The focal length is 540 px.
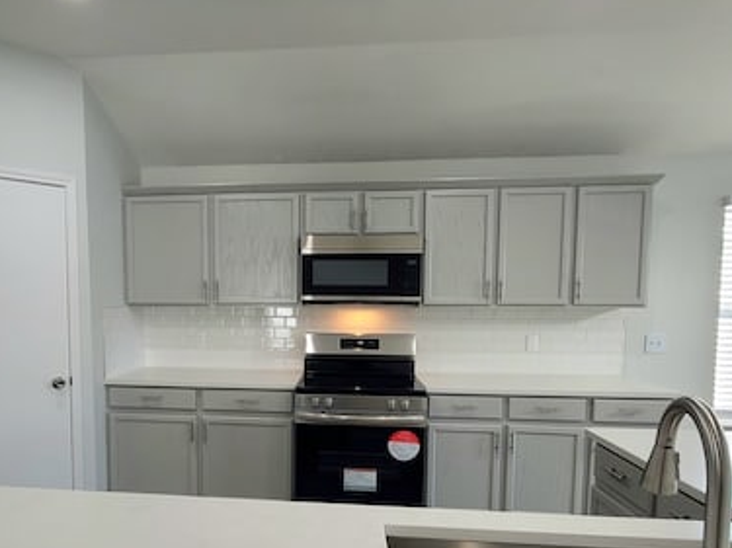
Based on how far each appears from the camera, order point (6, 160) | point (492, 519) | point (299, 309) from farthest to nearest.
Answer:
point (299, 309) → point (6, 160) → point (492, 519)

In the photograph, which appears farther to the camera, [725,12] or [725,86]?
[725,86]

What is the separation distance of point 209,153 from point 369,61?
1.24 metres

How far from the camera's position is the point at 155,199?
342 cm

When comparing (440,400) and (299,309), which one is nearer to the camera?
(440,400)

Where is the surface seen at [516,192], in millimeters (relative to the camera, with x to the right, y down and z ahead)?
(860, -452, 3495)

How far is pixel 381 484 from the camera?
2.92 m

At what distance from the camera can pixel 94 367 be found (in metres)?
2.90

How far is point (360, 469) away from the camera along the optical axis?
2.91 metres

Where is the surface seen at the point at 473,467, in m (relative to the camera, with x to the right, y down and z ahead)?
(0.60, 1.12, 3.08)

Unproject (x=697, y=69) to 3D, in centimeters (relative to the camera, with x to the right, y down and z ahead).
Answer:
(164, -99, 320)

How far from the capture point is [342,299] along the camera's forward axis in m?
3.31

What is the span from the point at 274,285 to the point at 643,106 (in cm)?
231

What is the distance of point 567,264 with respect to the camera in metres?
3.47

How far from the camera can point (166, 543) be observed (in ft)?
3.09

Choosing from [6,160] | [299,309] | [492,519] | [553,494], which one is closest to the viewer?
[492,519]

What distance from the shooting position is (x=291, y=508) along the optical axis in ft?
3.81

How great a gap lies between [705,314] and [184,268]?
331cm

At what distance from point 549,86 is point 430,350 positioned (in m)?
1.65

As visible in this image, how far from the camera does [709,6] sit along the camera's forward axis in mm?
2732

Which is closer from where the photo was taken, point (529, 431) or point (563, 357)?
point (529, 431)

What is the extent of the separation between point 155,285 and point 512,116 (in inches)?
93.9

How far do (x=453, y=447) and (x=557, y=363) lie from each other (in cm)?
103
